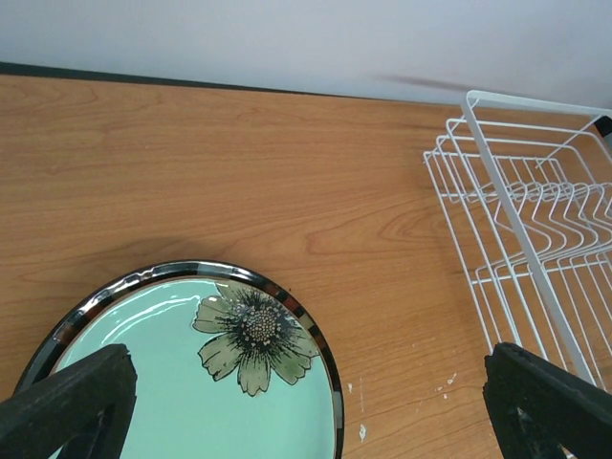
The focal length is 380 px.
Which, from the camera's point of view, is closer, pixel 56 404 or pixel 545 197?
pixel 56 404

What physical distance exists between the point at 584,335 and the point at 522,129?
33.9 centimetres

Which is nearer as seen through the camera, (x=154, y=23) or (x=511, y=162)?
(x=154, y=23)

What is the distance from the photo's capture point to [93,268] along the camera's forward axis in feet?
0.99

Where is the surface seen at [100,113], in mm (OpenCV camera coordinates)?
(-196, -114, 360)

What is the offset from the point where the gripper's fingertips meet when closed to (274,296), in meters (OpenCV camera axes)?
(-0.024, 0.019, 0.209)

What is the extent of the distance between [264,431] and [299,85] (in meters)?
0.40

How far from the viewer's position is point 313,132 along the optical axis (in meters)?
0.45

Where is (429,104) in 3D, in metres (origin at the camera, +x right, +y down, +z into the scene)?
(0.191, -0.190, 0.561)

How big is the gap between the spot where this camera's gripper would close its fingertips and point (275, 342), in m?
0.21

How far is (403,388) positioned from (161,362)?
0.23 meters

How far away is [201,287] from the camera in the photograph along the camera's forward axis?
28.7 centimetres

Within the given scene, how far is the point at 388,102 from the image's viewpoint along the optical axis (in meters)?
0.53

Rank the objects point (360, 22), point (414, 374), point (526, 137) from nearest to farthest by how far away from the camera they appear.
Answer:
point (414, 374) → point (360, 22) → point (526, 137)

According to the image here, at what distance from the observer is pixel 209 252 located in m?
0.34

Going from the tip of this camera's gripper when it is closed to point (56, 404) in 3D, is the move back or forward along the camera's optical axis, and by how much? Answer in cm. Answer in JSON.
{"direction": "back", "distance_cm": 2.8}

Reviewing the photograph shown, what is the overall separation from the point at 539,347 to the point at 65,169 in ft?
1.80

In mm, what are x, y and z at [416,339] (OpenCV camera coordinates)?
(118, 113, 387)

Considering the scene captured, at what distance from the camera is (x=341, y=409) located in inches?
11.50

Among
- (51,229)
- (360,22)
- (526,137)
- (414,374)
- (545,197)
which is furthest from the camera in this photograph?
(526,137)

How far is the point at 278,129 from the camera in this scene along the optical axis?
17.06 inches

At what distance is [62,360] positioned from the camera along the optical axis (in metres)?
0.23

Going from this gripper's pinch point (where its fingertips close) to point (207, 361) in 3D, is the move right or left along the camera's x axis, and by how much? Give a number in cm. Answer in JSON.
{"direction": "left", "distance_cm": 7.2}

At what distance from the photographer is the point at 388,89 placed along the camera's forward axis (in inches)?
20.74

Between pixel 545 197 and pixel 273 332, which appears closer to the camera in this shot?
pixel 273 332

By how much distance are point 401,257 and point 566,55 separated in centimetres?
41.7

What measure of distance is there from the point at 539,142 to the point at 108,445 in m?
0.73
